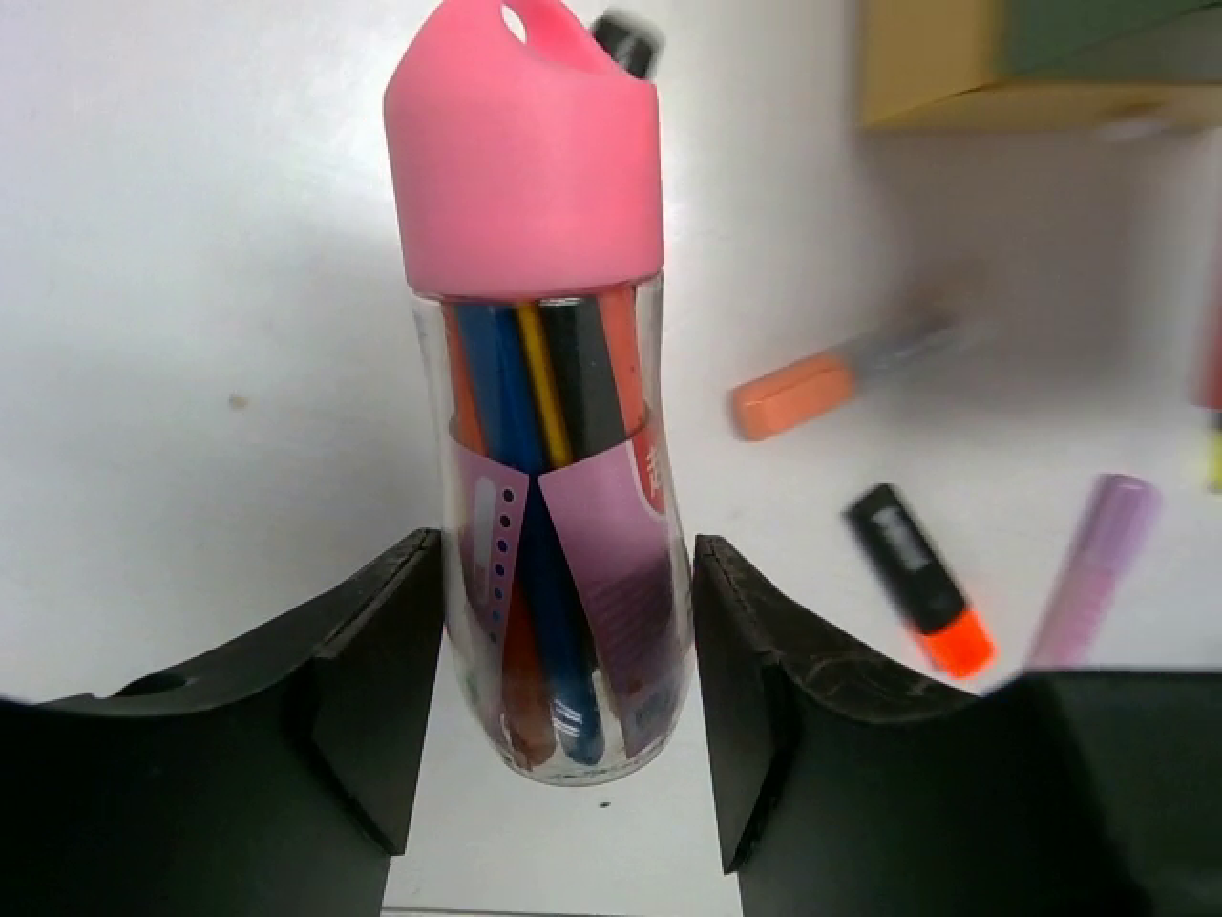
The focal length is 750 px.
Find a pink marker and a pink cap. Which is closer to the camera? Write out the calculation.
Pink marker: pixel (1121, 507), depth ≈ 35.5 cm
Pink cap: pixel (524, 142), depth ≈ 9.9 cm
Comparison: 9.9 < 35.5
Answer: pink cap
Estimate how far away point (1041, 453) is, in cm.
35.2
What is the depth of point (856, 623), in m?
0.35
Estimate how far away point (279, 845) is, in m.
0.07
